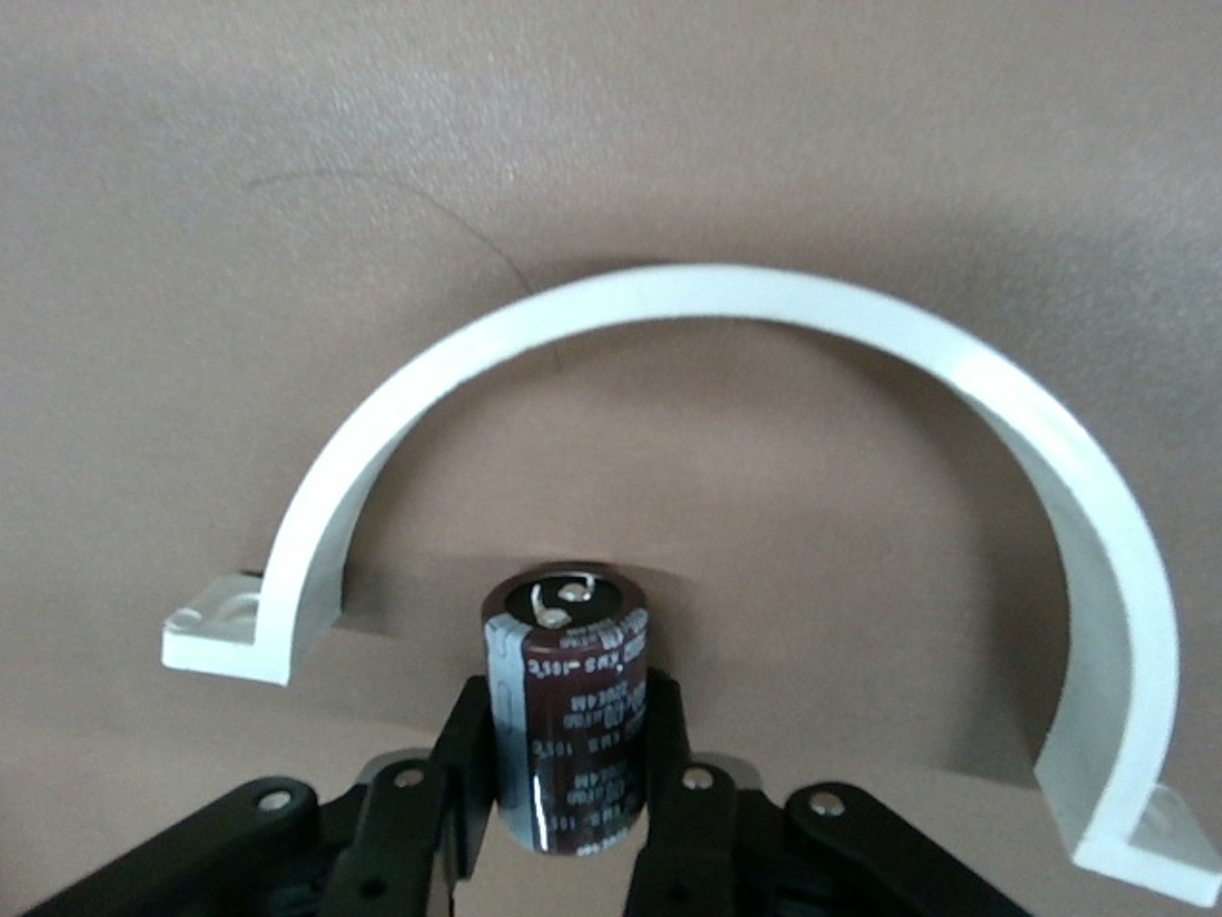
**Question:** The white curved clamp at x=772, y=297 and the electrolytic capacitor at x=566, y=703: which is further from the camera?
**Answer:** The more distant is the electrolytic capacitor.

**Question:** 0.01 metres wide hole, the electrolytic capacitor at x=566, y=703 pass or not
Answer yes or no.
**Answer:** no

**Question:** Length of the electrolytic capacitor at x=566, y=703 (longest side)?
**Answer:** I make the electrolytic capacitor at x=566, y=703 about 5.3 centimetres.

